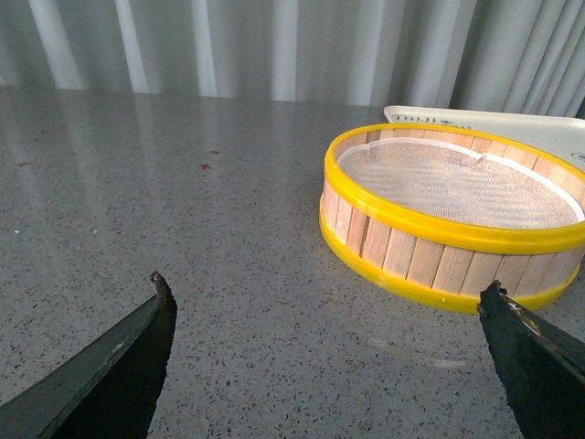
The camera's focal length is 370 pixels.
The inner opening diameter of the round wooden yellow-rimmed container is 21.2 cm.
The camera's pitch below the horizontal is 31 degrees.
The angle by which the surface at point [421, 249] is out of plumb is 2 degrees.
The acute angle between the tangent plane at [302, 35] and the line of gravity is 1 degree.
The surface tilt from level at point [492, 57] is 85 degrees.
